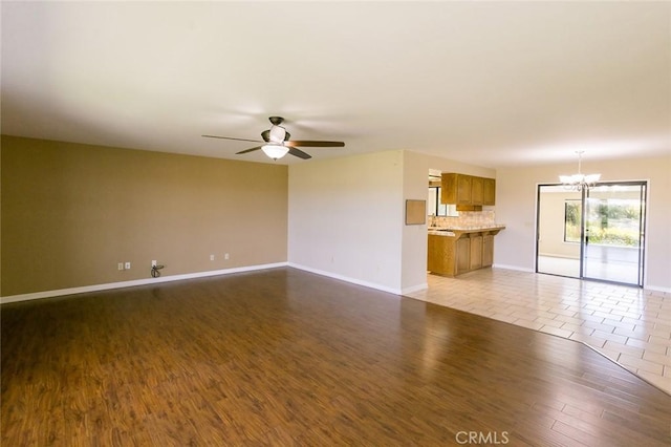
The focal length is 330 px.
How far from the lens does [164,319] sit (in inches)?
168

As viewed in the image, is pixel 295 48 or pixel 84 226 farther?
pixel 84 226

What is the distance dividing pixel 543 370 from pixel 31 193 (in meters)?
7.13

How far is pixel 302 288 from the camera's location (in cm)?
596

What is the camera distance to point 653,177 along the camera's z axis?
605 centimetres

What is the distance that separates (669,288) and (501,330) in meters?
4.53

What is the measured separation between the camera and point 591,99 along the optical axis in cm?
290

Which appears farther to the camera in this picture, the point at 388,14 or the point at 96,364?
the point at 96,364

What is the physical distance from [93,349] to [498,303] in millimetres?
5303

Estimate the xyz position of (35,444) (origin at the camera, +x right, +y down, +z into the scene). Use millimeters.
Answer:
(-1865, 1370, 2027)

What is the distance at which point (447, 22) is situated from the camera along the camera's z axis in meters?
1.76

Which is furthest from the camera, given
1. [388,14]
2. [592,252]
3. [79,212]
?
[592,252]

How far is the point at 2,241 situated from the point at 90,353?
3078mm

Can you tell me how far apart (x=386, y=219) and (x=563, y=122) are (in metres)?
2.89

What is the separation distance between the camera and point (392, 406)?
2.45 meters

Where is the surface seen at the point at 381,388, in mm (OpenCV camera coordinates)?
(375, 1359, 2688)

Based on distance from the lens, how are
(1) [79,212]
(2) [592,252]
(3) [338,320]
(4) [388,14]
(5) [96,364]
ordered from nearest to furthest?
1. (4) [388,14]
2. (5) [96,364]
3. (3) [338,320]
4. (1) [79,212]
5. (2) [592,252]

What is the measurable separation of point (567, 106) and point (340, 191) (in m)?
4.16

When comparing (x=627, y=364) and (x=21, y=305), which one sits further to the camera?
(x=21, y=305)

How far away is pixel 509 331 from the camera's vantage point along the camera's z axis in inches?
155

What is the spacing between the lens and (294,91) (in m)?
2.81

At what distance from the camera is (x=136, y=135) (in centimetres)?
474

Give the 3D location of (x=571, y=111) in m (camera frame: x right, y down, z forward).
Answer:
(2.35, -1.11, 3.25)
